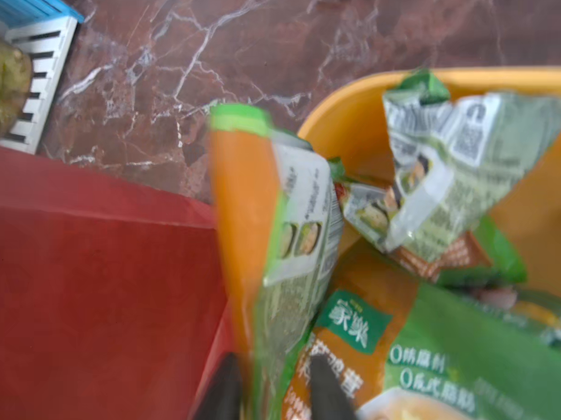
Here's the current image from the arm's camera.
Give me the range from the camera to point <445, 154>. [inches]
about 4.9 in
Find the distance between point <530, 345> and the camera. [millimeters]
about 113 mm
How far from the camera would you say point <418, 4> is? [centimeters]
about 22.2 cm
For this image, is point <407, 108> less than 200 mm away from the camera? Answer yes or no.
yes
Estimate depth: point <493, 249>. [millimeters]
about 144 mm
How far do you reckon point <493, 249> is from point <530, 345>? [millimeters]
about 43 mm
